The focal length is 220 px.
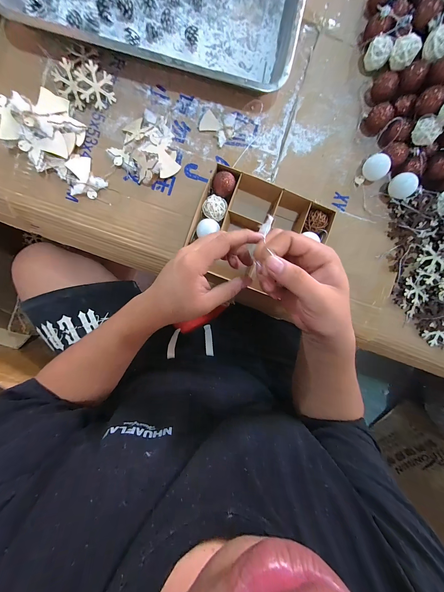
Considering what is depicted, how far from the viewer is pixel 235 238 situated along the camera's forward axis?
23.8 cm

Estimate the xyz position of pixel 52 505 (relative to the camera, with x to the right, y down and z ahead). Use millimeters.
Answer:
(-127, 157, 167)

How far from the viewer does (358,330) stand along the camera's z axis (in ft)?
1.366

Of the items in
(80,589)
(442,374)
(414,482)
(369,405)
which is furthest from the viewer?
(369,405)

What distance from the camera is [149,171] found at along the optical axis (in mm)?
355

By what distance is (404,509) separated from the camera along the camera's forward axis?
0.724 ft

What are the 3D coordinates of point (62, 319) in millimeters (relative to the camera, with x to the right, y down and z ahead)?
(-304, 45, 425)

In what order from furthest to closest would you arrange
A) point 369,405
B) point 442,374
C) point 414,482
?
1. point 369,405
2. point 414,482
3. point 442,374

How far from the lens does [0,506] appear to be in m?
0.158

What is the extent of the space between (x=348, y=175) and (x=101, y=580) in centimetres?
55.2

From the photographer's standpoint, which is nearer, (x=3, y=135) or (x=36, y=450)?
(x=36, y=450)

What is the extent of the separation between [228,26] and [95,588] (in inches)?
26.80

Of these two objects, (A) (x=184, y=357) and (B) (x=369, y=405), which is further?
(B) (x=369, y=405)

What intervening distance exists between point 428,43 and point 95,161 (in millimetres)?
543

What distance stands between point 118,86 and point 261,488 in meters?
0.591

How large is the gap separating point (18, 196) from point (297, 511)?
22.39 inches

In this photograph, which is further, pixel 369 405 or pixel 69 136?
pixel 369 405

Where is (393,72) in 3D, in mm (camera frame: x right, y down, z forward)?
(277, -360, 358)

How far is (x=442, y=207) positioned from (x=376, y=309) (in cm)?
19.2

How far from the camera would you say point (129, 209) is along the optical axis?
0.379m

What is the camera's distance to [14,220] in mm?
389

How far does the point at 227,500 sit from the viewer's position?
19.3 cm

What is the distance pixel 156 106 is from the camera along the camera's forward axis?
1.219ft
